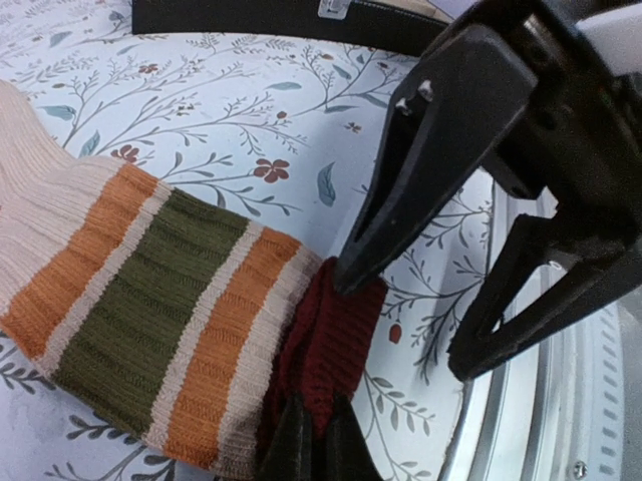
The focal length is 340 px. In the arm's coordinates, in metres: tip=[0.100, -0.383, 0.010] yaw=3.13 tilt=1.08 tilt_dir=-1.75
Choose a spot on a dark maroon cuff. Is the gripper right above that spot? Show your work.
Dark maroon cuff: pixel (335, 341)
Where the gripper would land: (307, 412)
Gap right in the image ≈ 0.002 m
Gap up in the image ≈ 0.018 m
Image right, in the arm's axes = (cos(yaw), sin(yaw)) = (cos(3.13), sin(3.13)) = (-1.000, 0.012)
Image up, in the arm's axes = (-sin(yaw), cos(yaw)) = (-0.012, -1.000)
Move = gap right · image right + gap up · image up = 0.002 · (-1.000, 0.012) + 0.018 · (-0.012, -1.000) = (-0.002, -0.018) m
Target = tip + move = (0.100, -0.383) + (-0.002, -0.018) = (0.098, -0.401) m
Length of the move = √((-0.002)² + (-0.018)²) = 0.018 m
Lined up (within 0.02 m)? 0.018 < 0.02, so yes
